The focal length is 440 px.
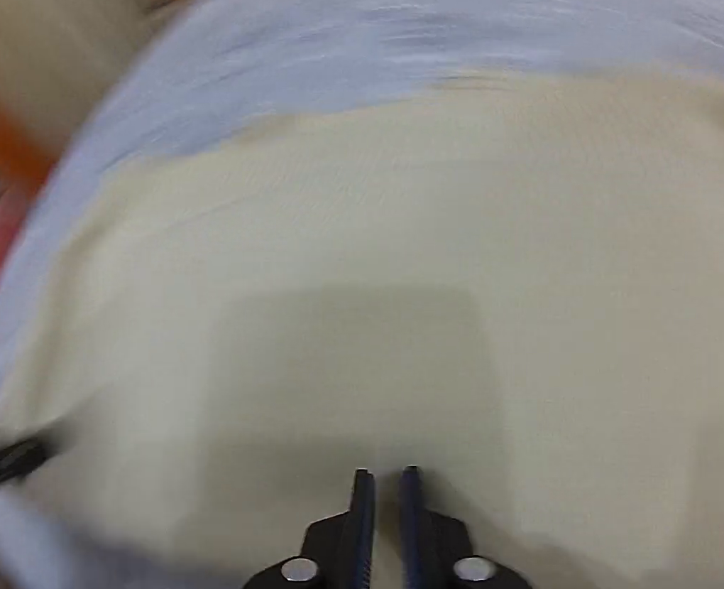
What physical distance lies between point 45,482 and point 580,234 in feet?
1.181

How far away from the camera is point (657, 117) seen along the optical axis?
0.644 ft

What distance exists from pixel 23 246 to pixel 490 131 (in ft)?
1.999

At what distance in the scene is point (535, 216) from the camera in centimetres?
18.7

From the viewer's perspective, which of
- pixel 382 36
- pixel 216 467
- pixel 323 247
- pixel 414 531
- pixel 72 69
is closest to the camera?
pixel 414 531

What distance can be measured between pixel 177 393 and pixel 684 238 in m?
0.255

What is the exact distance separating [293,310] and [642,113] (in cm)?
22.2

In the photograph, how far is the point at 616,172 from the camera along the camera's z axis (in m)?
0.187

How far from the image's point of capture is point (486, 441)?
0.474 ft

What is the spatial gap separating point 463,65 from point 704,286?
22.1 cm

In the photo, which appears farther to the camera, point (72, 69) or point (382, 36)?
point (72, 69)

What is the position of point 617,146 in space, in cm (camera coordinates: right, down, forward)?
(13.0, -8.4, 19.5)

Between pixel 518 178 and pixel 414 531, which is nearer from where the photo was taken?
pixel 414 531

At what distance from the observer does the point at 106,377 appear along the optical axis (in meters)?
0.243

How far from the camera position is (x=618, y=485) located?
120mm

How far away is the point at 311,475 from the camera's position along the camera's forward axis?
0.162 meters

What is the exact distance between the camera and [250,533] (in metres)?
0.159

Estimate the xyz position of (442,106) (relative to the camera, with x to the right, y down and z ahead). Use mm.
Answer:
(45, -114, 244)

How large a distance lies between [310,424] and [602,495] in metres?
0.116

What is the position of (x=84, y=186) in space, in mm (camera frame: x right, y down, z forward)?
(-348, -152, 468)

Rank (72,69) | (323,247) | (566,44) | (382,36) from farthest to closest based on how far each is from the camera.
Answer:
(72,69)
(382,36)
(566,44)
(323,247)

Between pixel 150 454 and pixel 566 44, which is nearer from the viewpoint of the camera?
pixel 150 454

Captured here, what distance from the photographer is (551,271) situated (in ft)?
0.559
